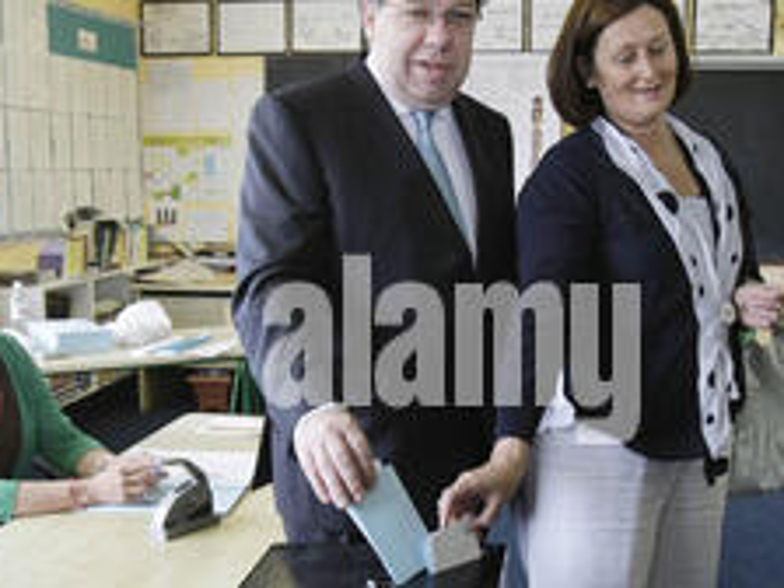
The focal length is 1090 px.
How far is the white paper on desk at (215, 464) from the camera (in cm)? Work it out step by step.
Opposite edges: (97, 508), (256, 454)
Physical size: about 31.0 cm
Size in pixels = sqrt((256 - 97)^2 + (508 - 454)^2) = 168 px
Depth = focal length * physical size / size in pixels = 1090 * 31.0 / 168 = 201.1 cm
